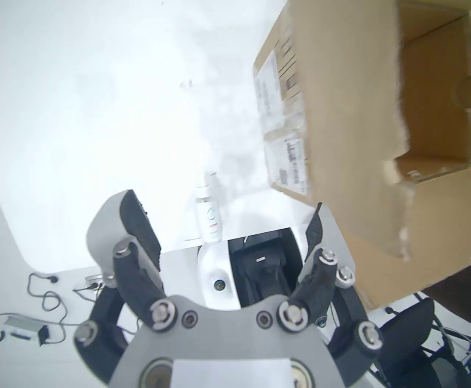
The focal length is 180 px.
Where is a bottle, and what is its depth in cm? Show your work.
Position in the image: (208, 216)
Edge pixels: (200, 175), (213, 243)
Size in pixels = √((213 - 200)² + (243 - 175)²) = 69 px
Real size ≈ 13.5 cm
Depth = focal length · real size / size in pixels = 180 · 13.5 / 69 = 35.2 cm
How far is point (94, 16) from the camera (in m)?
0.264
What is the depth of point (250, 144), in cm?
35.1
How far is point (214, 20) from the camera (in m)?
0.293
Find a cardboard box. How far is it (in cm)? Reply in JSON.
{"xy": [363, 90], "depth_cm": 9.8}
